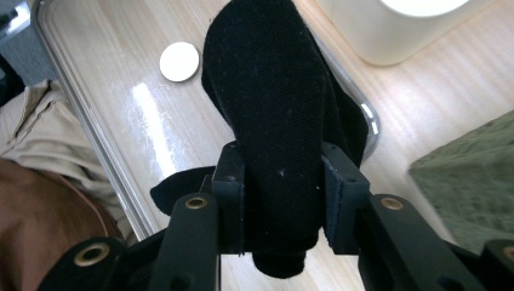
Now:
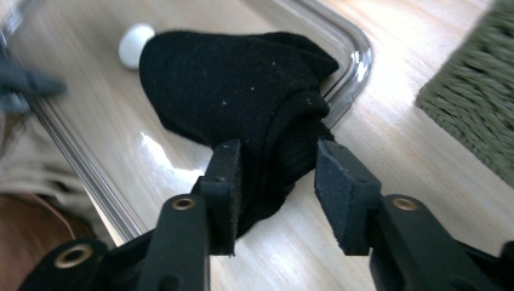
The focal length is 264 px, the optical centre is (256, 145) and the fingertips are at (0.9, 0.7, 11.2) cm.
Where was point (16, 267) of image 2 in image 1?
[54, 244]
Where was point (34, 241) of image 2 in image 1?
[69, 223]
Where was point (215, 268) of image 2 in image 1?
[225, 270]
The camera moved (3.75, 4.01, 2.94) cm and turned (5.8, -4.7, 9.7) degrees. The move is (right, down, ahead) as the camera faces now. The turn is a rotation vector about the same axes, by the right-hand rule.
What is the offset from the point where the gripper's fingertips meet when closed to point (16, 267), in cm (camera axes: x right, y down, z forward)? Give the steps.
In image 1: (54, 244)
Lens distortion: small
With the camera's turn undone = (54, 244) rotated by (-5.8, 4.7, -9.7) degrees = (99, 300)
Parallax in x = 99 - 16 = 83 px
Pixels from centre = 99 - 256 = -157 px
Depth = (focal length × move right - pixels from centre × move ahead) / parallax = (264 × 3.75 - (-157) × 2.94) / 83 = (990 - (-461.58)) / 83 = 1451.58 / 83 = 17.5 cm
Right of the camera = (x - centre x) × depth / focal length = (16 - 256) × 17.5 / 264 = -15.9 cm
Down from the camera = (y - centre y) × depth / focal length = (267 - 145) × 17.5 / 264 = 8.1 cm
From the fingertips = (right, down, depth) - fingertips = (-15.9, 8.1, 17.5) - (0.9, 0.7, 11.2) = (-16.8, 7.4, 6.3) cm
Between the fingers? no
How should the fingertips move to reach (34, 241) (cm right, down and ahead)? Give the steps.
In image 1: (69, 223)
Lens distortion: small
With the camera's turn undone = (69, 223) rotated by (-5.8, 4.7, -9.7) degrees = (110, 277)
Parallax in x = 110 - 34 = 76 px
Pixels from centre = 110 - 256 = -146 px
Depth = (focal length × move right - pixels from centre × move ahead) / parallax = (264 × 3.75 - (-146) × 2.94) / 76 = (990 - (-429.24)) / 76 = 1419.24 / 76 = 18.7 cm
Right of the camera ≈ -15.9 cm
Down from the camera ≈ 6.9 cm
From the fingertips = (right, down, depth) - fingertips = (-15.9, 6.9, 18.7) - (0.9, 0.7, 11.2) = (-16.8, 6.2, 7.5) cm
Between the fingers? no
